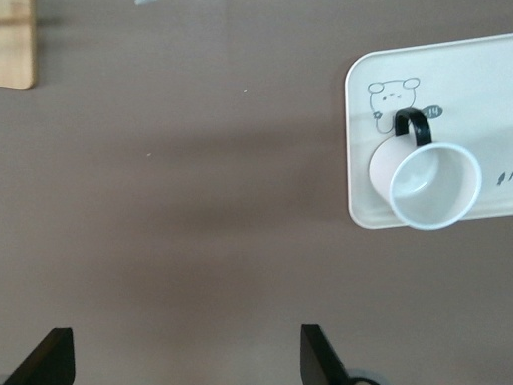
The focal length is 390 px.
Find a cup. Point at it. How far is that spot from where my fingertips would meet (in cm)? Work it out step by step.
Where the fingertips would meet: at (189, 335), depth ≈ 16.4 cm
Cup: at (427, 180), depth ≈ 48.4 cm
Ahead = object depth - fingertip depth = 48.4 - 16.4 = 32.0 cm
Right of the fingertips ≈ 28.1 cm
Down from the fingertips ≈ -7.3 cm
Straight-line distance = sqrt(ahead^2 + right^2 + down^2) = sqrt(32.0^2 + 28.1^2 + (-7.3)^2) = 43.2 cm
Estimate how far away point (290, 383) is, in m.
0.59
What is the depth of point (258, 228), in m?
0.52
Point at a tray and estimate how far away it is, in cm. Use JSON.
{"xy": [467, 85], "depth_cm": 44.5}
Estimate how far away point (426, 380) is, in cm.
58.1
